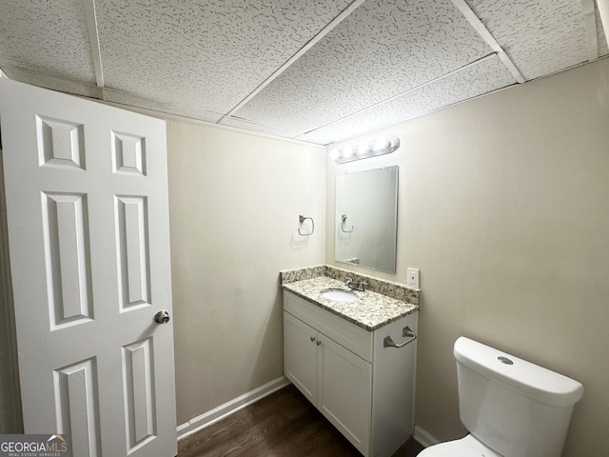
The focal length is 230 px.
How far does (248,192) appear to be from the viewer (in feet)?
5.83

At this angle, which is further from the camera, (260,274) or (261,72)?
(260,274)

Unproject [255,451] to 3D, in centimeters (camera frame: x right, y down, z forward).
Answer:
(-31, 141, 147)

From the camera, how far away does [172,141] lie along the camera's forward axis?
4.82ft

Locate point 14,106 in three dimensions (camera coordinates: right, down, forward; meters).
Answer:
(-1.08, -0.46, 0.87)

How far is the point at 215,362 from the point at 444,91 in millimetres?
2230

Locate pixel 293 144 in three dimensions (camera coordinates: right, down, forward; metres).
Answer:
(-0.09, -0.72, 1.99)

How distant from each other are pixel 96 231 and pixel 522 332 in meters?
2.06

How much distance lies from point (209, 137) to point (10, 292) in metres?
1.23

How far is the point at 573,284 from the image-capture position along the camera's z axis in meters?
1.00

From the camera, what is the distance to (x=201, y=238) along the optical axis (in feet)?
5.26

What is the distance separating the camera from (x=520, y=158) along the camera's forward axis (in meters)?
1.12

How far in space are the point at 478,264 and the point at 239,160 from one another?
5.44ft

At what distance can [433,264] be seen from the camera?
1.46 meters

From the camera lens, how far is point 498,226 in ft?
3.92

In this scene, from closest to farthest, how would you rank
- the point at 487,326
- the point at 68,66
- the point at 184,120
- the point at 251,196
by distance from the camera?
the point at 68,66
the point at 487,326
the point at 184,120
the point at 251,196

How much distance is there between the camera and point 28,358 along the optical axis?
2.99 ft

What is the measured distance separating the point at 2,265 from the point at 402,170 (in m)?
2.10

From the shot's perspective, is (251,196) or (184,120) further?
(251,196)

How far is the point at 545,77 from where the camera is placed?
104 cm

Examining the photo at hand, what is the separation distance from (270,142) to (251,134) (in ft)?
0.54

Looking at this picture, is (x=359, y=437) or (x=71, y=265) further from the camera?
(x=359, y=437)

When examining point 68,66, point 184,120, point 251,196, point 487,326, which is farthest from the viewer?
point 251,196
